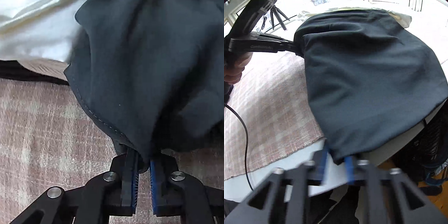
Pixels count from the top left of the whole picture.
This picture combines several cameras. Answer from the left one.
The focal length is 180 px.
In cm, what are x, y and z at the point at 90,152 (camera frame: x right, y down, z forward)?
(-2.1, 3.8, 16.9)

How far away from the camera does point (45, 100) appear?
186 mm

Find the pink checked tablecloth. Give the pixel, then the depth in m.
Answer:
[0, 143], 0.169 m

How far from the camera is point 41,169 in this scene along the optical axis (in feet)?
0.532

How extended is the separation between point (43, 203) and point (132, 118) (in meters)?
0.066

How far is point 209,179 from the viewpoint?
0.156 m

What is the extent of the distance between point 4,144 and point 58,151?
0.210 ft

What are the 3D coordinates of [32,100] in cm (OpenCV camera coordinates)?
(-8.7, -1.1, 18.6)

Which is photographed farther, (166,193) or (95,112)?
(95,112)

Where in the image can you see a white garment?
(15,5)

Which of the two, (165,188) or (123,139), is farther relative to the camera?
(123,139)

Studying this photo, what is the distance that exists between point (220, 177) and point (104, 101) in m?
0.145

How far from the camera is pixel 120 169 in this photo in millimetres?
95

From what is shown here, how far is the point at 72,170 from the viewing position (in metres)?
0.163

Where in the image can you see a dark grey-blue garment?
[192, 58]

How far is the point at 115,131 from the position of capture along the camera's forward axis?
109mm

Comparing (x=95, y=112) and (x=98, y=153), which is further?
(x=98, y=153)

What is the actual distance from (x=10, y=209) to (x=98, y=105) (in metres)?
0.150

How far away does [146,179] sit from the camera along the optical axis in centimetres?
16.2

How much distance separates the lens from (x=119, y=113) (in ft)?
0.344
